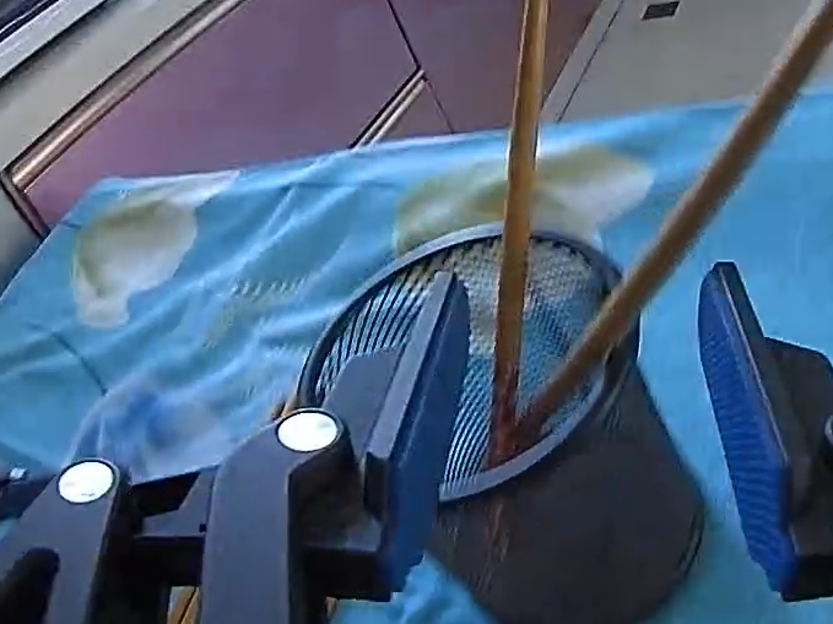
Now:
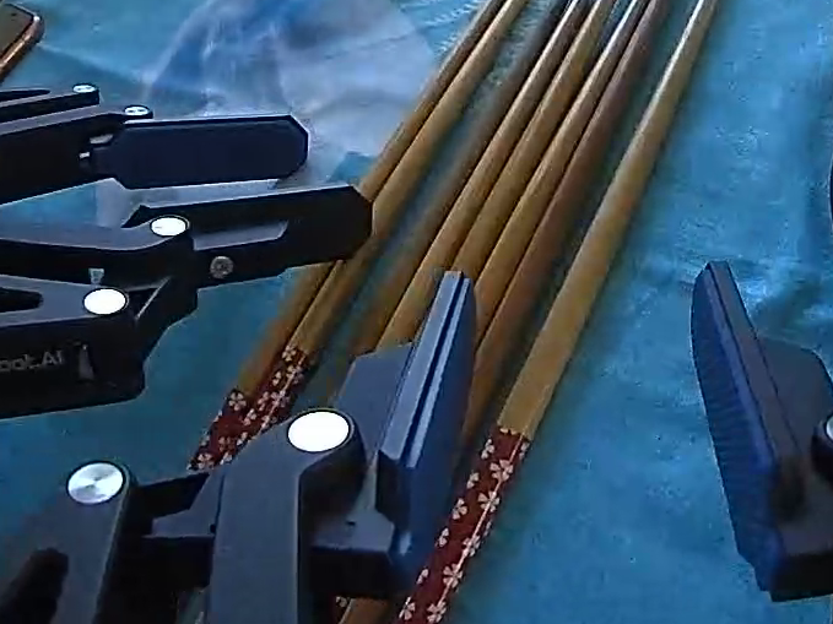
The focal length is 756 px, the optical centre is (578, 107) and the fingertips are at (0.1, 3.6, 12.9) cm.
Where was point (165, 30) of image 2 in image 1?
[68, 427]
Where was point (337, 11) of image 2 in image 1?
[181, 421]
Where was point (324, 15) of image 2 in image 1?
[173, 423]
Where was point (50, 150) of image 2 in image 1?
out of view
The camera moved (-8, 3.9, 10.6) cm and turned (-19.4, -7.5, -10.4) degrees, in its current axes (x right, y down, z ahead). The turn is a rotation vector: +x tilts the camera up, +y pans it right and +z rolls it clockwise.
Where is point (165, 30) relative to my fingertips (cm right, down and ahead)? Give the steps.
Match in image 1: (68, 427)
Lens distortion: too large to triangulate
Depth by eye ~ 28.0 cm
Right of the camera ~ -17.2 cm
Down from the camera ~ -3.2 cm
From the fingertips = (right, down, depth) - fingertips = (-17.2, -3.2, 28.0) - (0.1, 3.6, 12.9) = (-17.3, -6.8, 15.1) cm
Between the fingers? no
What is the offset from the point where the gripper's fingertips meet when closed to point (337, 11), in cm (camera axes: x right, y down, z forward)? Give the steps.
Match in image 1: (181, 421)
Lens distortion: too large to triangulate
Depth by eye ~ 24.8 cm
Right of the camera ~ -8.2 cm
Down from the camera ~ -3.3 cm
From the fingertips = (right, down, depth) - fingertips = (-8.2, -3.3, 24.8) - (0.1, 3.6, 12.9) = (-8.3, -6.9, 11.9) cm
Between the fingers? no
